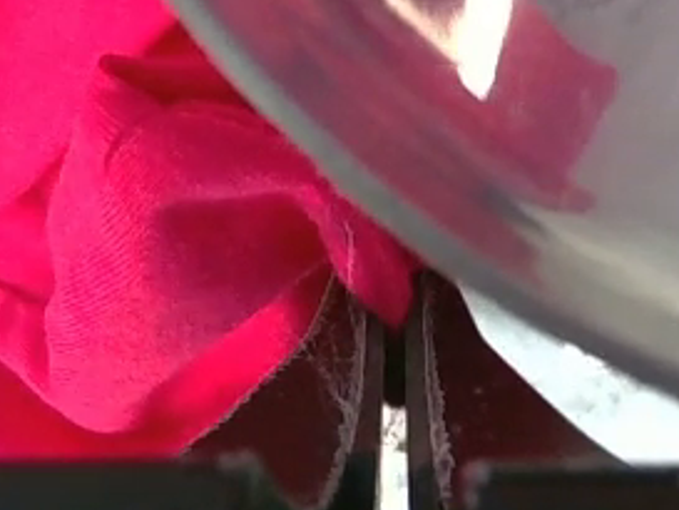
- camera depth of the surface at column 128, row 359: 16.5 cm.
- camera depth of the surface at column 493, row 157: 14.0 cm.
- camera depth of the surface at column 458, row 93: 13.9 cm.
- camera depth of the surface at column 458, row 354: 10.5 cm.
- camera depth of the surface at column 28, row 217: 18.3 cm.
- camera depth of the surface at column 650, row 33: 12.3 cm.
